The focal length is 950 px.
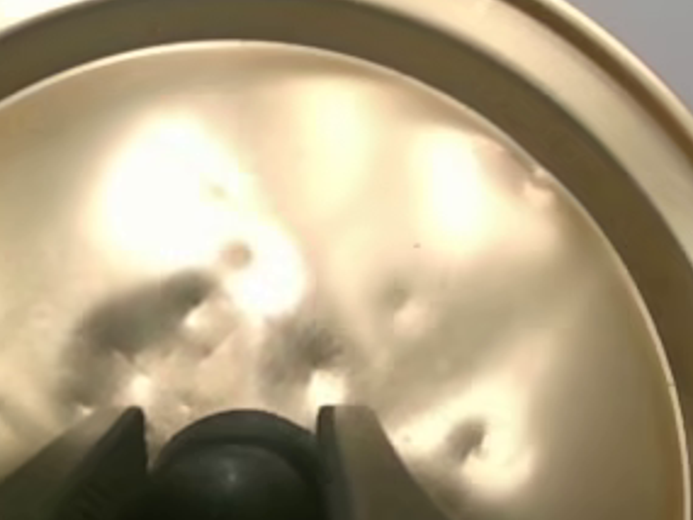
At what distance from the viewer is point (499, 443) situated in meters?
0.14

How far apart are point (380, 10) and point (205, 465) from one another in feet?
0.23

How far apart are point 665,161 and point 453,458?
0.173 feet

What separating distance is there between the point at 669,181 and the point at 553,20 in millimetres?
29

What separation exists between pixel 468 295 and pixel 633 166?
0.100 feet

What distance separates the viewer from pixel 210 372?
13.9 centimetres

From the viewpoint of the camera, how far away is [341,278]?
0.14 m

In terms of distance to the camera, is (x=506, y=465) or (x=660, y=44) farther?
(x=660, y=44)

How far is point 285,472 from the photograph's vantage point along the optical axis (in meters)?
0.12

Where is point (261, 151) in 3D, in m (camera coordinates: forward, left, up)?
(0.143, 0.013, 0.016)

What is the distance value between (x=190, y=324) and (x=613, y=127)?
68 mm

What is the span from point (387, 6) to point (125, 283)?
5.6cm

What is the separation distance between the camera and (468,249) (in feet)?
0.47

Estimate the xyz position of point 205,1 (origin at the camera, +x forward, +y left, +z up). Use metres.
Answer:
(0.139, 0.021, 0.039)

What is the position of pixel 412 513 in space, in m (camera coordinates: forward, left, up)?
(0.088, -0.006, -0.023)

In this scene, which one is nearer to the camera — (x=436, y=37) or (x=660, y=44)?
(x=436, y=37)

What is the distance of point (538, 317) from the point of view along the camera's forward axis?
0.467 ft

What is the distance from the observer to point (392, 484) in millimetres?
96

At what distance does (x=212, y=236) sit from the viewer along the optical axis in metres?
0.14

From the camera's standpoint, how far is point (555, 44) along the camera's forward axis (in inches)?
5.45
